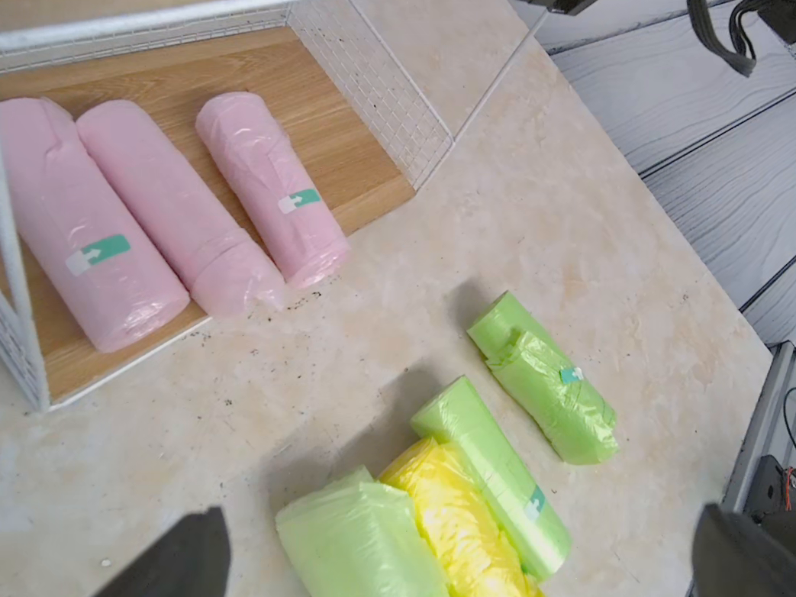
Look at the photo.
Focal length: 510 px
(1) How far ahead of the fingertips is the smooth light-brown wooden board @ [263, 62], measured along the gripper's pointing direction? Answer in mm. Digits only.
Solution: 387
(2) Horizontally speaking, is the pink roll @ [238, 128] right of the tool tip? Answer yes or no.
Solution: no
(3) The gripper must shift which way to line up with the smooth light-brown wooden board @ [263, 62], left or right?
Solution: left
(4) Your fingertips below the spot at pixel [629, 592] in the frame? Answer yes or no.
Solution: no
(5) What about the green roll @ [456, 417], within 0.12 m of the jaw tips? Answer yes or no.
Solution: no
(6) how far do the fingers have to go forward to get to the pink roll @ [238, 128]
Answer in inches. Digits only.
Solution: 10.7
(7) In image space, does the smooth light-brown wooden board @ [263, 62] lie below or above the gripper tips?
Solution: above
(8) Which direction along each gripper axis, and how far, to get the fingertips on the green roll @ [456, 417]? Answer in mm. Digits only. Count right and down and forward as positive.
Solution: [7, 167, 193]
